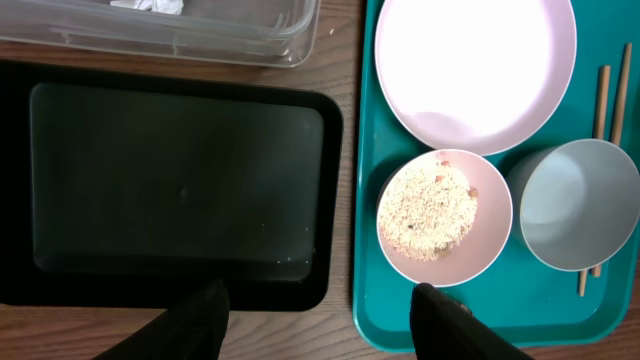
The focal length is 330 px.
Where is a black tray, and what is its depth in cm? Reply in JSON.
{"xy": [118, 136], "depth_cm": 27.8}
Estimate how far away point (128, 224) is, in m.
0.290
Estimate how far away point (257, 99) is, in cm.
28.4
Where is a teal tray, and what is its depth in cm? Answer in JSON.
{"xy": [521, 298], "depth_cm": 34.8}
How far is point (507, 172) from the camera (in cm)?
32.3
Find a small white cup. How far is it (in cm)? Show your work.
Position in the image: (574, 181)
Edges: (569, 143), (583, 269)
Span in pixels = sqrt((583 - 569)**2 + (269 - 143)**2) = 127 px
Physical span ~ 11.8 cm
Distance = focal length * physical span / span in pixels = 330 * 11.8 / 127 = 30.7 cm
